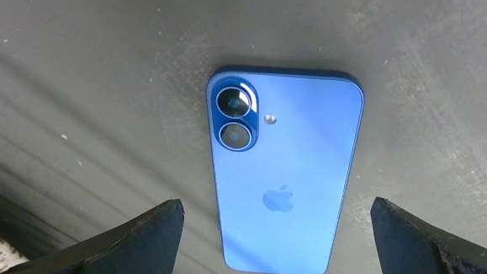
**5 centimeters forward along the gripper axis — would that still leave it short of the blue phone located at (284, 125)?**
No.

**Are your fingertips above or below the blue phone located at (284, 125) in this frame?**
Below.

